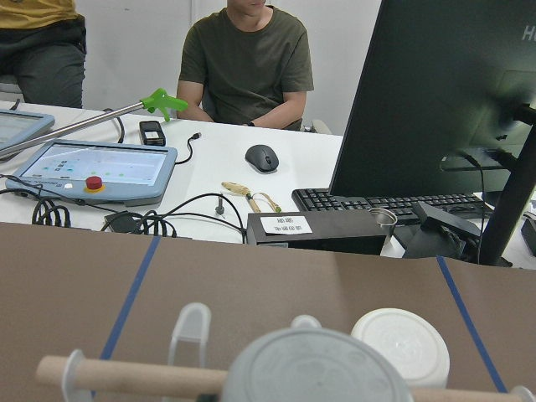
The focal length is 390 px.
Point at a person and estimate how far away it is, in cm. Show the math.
Pixel: (248, 59)
Edge pixels: (182, 55), (310, 69)
Span in pixels = sqrt((310 - 182)^2 + (69 - 55)^2) = 129 px
Real span ≈ 46.5 cm
Distance from the camera = focal length * real span / span in pixels = 390 * 46.5 / 129 = 140.6 cm
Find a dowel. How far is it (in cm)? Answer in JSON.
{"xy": [126, 374], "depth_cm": 18.0}
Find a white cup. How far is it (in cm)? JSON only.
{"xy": [400, 345], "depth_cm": 22.2}
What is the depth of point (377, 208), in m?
0.76
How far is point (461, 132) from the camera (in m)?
0.59
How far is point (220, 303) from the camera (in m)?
0.45
